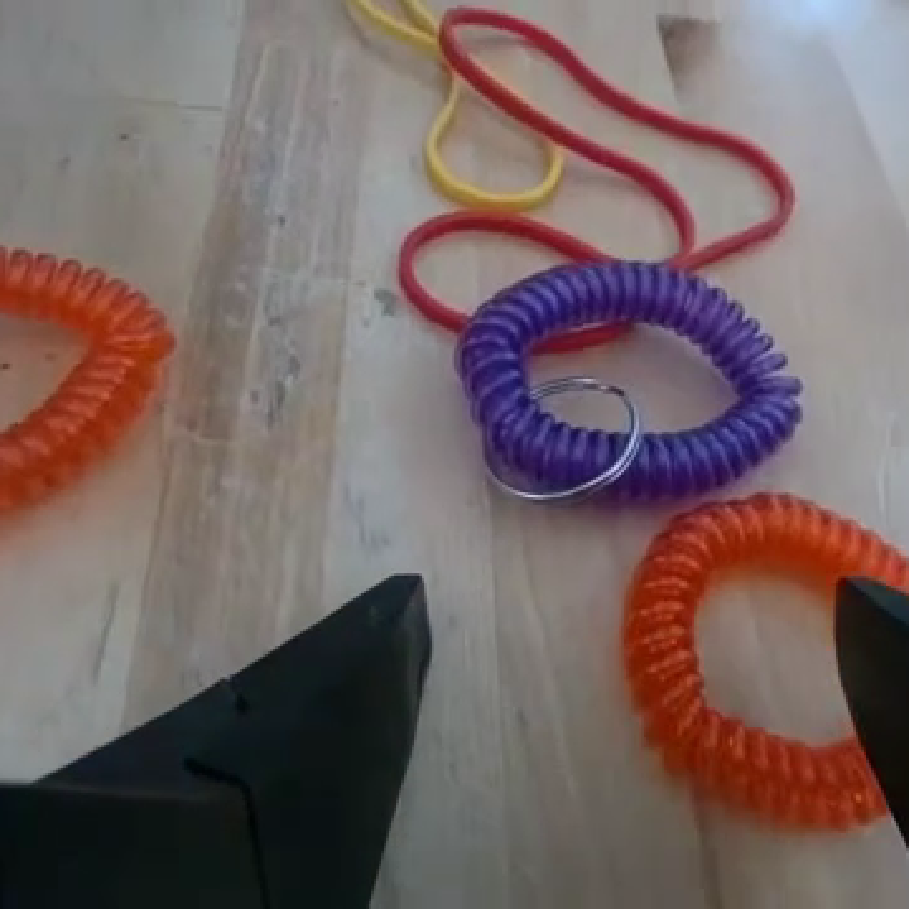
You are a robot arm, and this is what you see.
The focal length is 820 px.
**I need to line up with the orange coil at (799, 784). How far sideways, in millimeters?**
Right 23 millimeters

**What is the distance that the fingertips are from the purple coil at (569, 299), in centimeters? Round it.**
Around 6 centimeters

